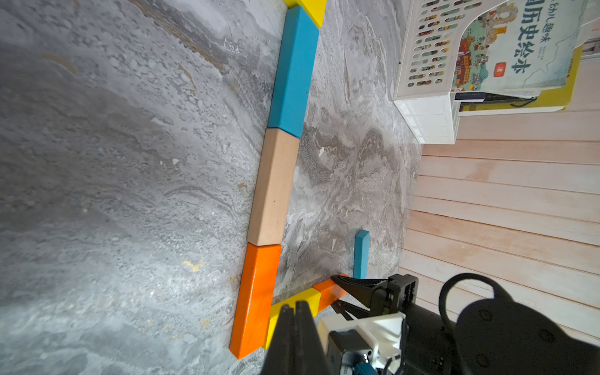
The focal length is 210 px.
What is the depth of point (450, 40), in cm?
35.2
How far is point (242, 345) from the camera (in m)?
0.173
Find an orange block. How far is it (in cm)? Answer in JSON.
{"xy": [257, 285], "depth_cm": 17.5}
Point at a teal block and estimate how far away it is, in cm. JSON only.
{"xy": [301, 30], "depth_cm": 16.8}
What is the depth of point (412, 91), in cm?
38.2
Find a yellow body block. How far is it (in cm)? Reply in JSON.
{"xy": [311, 294], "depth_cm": 25.0}
